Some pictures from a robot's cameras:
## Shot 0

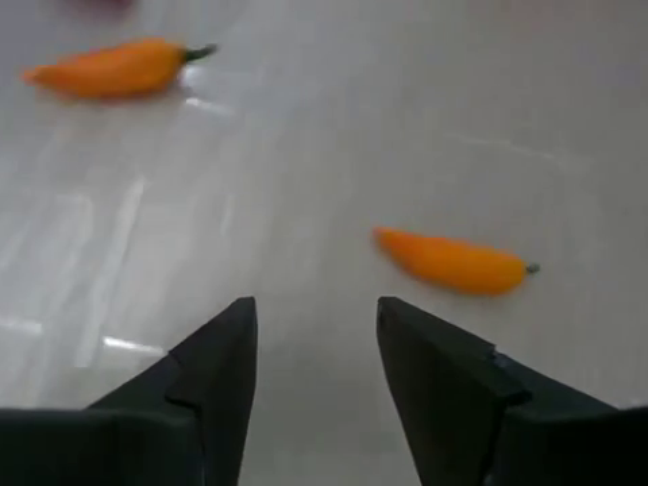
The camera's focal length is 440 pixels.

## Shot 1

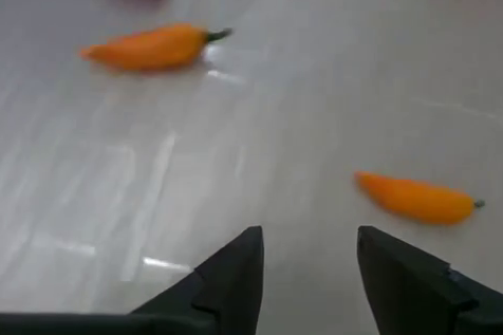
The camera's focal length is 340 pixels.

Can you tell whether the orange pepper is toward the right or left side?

Right

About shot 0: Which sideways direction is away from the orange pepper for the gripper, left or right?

Left

